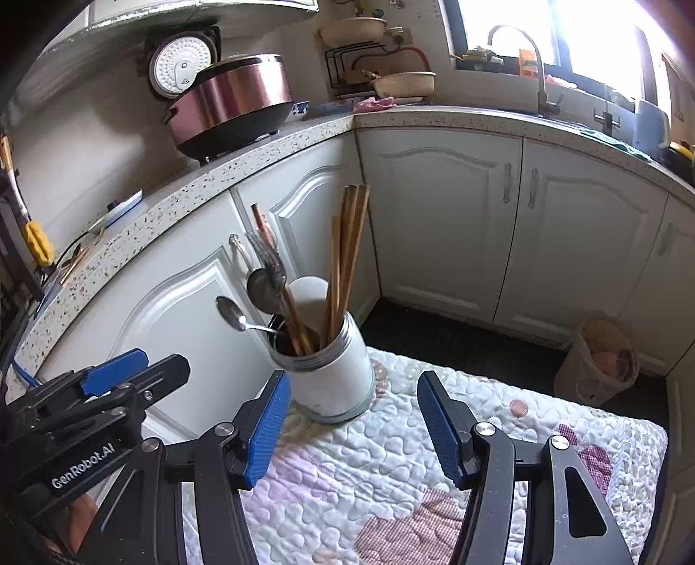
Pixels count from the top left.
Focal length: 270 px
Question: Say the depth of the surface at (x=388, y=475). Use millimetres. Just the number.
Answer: 244

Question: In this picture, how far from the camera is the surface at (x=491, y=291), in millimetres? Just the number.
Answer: 799

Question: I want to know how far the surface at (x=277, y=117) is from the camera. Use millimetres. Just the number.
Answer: 472

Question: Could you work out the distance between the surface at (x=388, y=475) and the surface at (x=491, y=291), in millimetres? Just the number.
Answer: 739

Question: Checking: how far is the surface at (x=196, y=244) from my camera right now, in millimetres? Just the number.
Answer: 370

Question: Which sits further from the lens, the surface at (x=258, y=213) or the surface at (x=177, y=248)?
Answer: surface at (x=177, y=248)

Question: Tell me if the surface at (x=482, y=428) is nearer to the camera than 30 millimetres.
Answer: no

